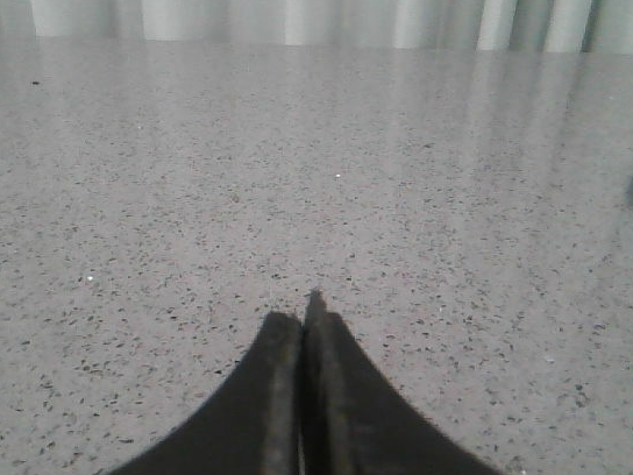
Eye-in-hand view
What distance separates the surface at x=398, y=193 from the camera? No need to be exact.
13 in
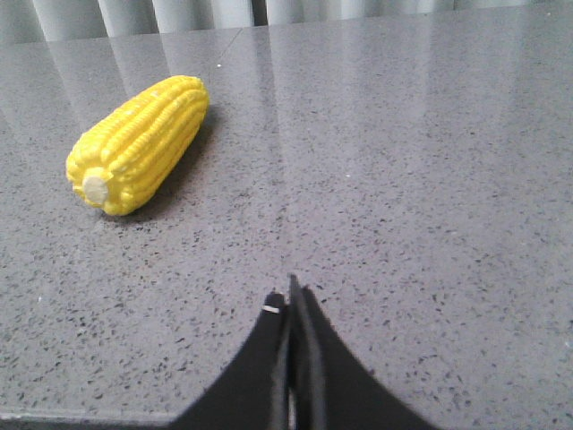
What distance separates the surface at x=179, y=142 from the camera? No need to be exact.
12 in
